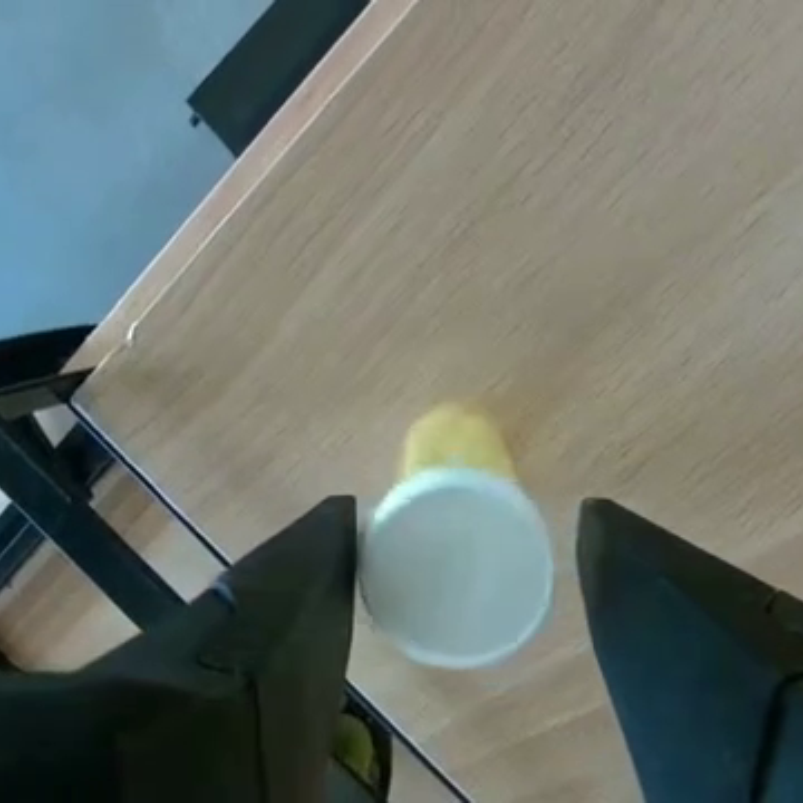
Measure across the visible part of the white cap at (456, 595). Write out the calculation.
Actual size ~ 2.7 cm
Edge pixels: (456, 469), (456, 668)
Size in pixels = 668 - 469 = 199 px
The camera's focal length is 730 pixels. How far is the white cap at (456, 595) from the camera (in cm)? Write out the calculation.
Distance from the camera = focal length * actual size / size in pixels = 730 * 2.7 / 199 = 9.9 cm
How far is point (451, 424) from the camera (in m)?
0.15
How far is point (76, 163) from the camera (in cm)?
117.3
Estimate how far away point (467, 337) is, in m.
0.15
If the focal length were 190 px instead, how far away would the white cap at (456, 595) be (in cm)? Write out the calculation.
Distance from the camera = focal length * actual size / size in pixels = 190 * 2.7 / 199 = 2.6 cm
